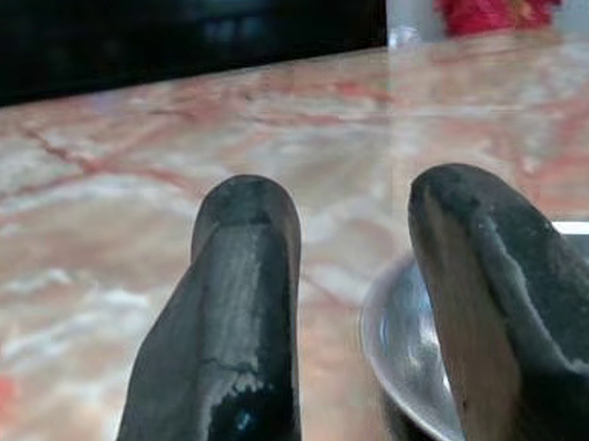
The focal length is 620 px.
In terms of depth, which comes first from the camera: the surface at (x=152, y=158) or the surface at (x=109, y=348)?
The surface at (x=109, y=348) sits closer.

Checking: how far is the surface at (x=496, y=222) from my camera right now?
Roughly 7.7 cm from the viewpoint.

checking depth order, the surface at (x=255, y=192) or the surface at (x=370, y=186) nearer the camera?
Looks like the surface at (x=255, y=192).

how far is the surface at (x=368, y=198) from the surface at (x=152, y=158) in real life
Estimated: 22.8 cm.

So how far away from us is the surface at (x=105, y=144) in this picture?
Estimated at 62.1 cm.

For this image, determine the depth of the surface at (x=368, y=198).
Depth: 42.5 cm.

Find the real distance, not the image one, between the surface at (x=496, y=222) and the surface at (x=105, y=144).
About 58.9 cm, straight-line.

